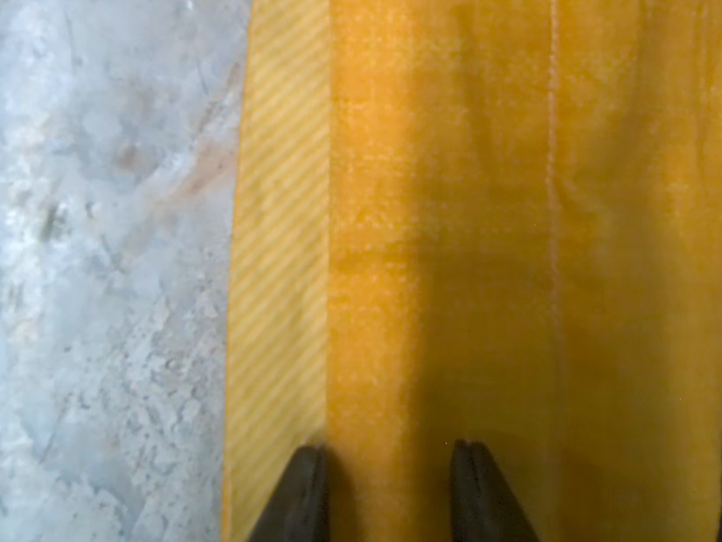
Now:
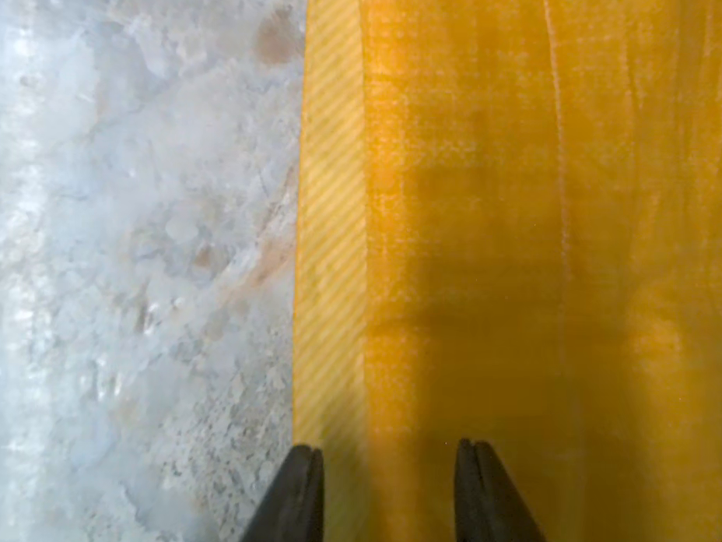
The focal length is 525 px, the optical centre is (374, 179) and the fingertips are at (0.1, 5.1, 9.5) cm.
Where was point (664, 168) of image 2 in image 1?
[674, 94]
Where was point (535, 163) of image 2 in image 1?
[524, 74]
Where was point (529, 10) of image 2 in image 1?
out of view
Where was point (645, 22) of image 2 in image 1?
out of view
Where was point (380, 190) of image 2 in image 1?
[347, 97]
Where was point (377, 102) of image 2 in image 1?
out of view
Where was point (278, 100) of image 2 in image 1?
out of view
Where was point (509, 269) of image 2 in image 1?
[493, 196]
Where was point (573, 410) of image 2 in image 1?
[556, 362]
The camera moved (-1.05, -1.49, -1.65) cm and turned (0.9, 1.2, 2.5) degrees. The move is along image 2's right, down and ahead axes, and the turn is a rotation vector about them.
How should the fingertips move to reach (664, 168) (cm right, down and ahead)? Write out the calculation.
Same point in image 1: (674, 94)
Lens distortion: small
With the camera's turn undone = (674, 94) rotated by (-0.9, -1.2, -2.5) degrees = (655, 91)
Parallax in y = 91 - 168 = -77 px
Pixels from centre = 91 - 179 = -88 px
Depth = (focal length * move down - pixels from centre * move ahead) / parallax = (525 * (-1.49) - (-88) * (-1.65)) / (-77) = (-782.25 - 145.2) / (-77) = -927.45 / (-77) = 12.0 cm
Right of the camera = (x - centre x) * depth / focal length = (664 - 374) * 12.0 / 525 = 6.6 cm
Down from the camera = (y - centre y) * depth / focal length = (168 - 179) * 12.0 / 525 = -0.3 cm
Offset = (right, down, depth) - fingertips = (6.6, -0.3, 12.0) - (0.1, 5.1, 9.5) = (6.5, -5.4, 2.5) cm
Is that point where the fingertips would close? no
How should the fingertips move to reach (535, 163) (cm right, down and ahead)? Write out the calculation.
Same point in image 1: (524, 74)
Lens distortion: small
With the camera's turn undone = (524, 74) rotated by (-0.9, -1.2, -2.5) degrees = (507, 77)
Parallax in y = 77 - 163 = -86 px
Pixels from centre = 77 - 179 = -102 px
Depth = (focal length * move down - pixels from centre * move ahead) / parallax = (525 * (-1.49) - (-102) * (-1.65)) / (-86) = (-782.25 - 168.3) / (-86) = -950.55 / (-86) = 11.1 cm
Right of the camera = (x - centre x) * depth / focal length = (535 - 374) * 11.1 / 525 = 3.4 cm
Down from the camera = (y - centre y) * depth / focal length = (163 - 179) * 11.1 / 525 = -0.3 cm
Offset = (right, down, depth) - fingertips = (3.4, -0.3, 11.1) - (0.1, 5.1, 9.5) = (3.3, -5.4, 1.6) cm
Is that point where the fingertips would close? no
